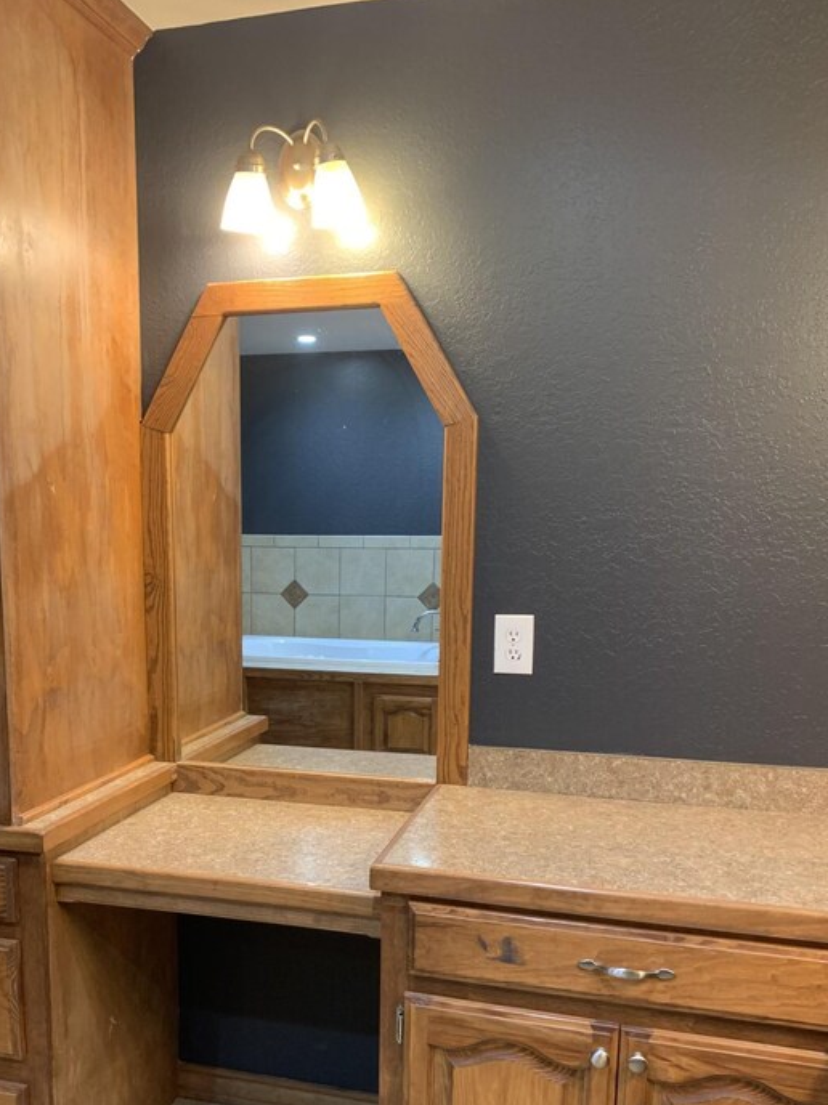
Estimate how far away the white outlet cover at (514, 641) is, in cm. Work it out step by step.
Edges: (514, 614), (514, 675)
Physical size ≈ 12.4 cm
Size in the image = 675 − 614 = 61 px
Focal length ≈ 980 px
Distance from the camera = focal length × physical size ÷ size in the image = 980 × 12.4 ÷ 61 = 199.2 cm
